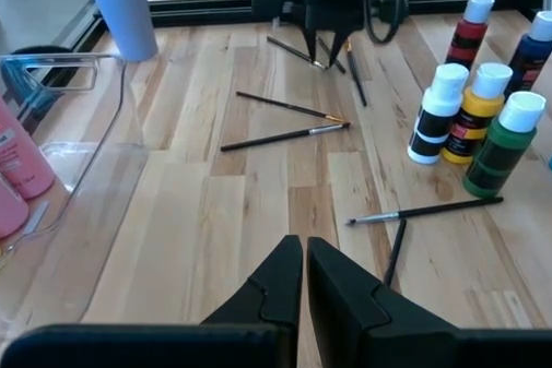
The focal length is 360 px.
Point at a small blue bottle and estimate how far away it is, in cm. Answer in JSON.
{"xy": [537, 43], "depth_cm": 37.9}
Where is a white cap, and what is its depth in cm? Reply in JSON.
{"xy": [525, 107], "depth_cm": 27.0}
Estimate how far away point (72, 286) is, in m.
0.296
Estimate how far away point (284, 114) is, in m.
0.441
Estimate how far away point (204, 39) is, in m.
0.588
